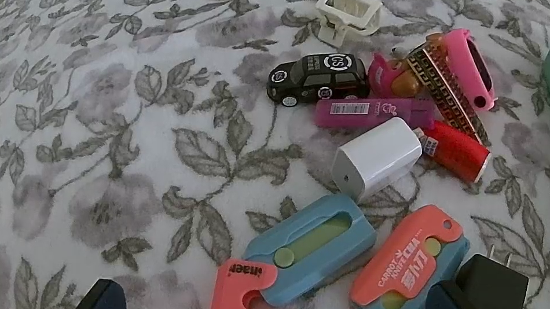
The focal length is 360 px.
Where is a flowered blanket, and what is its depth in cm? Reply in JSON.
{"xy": [54, 153], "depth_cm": 26.3}
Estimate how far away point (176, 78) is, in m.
0.28
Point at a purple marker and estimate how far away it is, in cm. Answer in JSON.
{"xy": [366, 112], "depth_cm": 22.0}
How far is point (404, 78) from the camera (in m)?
0.21
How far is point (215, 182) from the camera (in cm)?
23.1
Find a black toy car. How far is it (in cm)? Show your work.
Pixel: (319, 79)
Edge pixels: (266, 84), (366, 72)
Apparent size = sqrt((366 - 266)^2 + (84 - 72)^2) = 101 px
Real size ≈ 7.1 cm
Distance = focal length * real size / apparent size = 360 * 7.1 / 101 = 25.3 cm
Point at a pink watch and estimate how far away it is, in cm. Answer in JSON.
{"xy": [472, 67], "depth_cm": 19.7}
